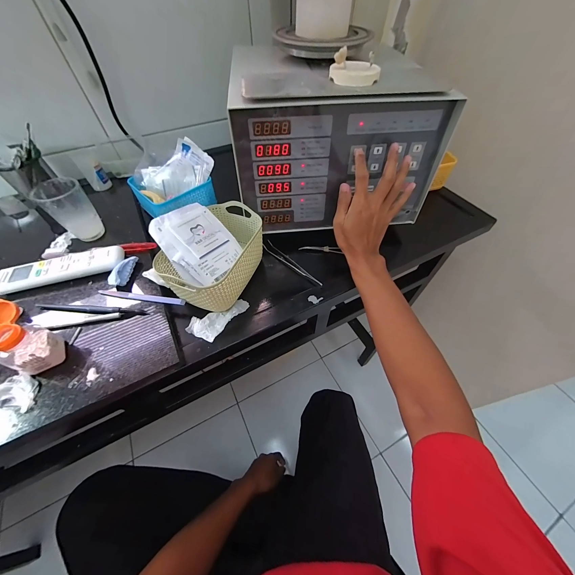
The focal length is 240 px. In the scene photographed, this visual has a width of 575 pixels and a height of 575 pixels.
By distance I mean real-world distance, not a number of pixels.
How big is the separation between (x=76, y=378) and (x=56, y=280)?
0.181 meters

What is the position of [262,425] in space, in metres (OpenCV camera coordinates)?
(-0.099, 0.551, 0.970)

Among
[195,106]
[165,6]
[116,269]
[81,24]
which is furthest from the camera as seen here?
[195,106]

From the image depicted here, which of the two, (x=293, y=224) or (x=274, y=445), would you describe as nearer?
(x=293, y=224)

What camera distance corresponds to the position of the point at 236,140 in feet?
1.160

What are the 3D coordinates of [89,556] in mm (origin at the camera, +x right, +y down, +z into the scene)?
(-341, 462, 419)

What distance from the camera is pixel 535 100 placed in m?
0.602

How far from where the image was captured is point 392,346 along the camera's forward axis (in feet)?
1.067

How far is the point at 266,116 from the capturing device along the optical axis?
335 millimetres

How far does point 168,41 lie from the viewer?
55.8cm

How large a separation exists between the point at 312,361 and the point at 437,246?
2.444 ft

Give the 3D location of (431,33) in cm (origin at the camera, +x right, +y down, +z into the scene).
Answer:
(37.8, -66.7, 63.9)

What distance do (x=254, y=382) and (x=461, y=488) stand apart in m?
0.887

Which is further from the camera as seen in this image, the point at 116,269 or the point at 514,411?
the point at 514,411

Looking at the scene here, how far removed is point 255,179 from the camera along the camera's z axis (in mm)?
390

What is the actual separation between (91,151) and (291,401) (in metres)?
1.027

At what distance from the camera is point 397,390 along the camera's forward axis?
31.4 centimetres

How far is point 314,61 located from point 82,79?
0.488 metres

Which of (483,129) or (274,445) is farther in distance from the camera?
(274,445)

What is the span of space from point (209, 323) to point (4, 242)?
72.8cm

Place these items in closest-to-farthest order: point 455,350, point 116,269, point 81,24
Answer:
1. point 116,269
2. point 81,24
3. point 455,350

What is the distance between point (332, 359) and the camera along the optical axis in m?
1.257

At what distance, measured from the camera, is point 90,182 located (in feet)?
1.886
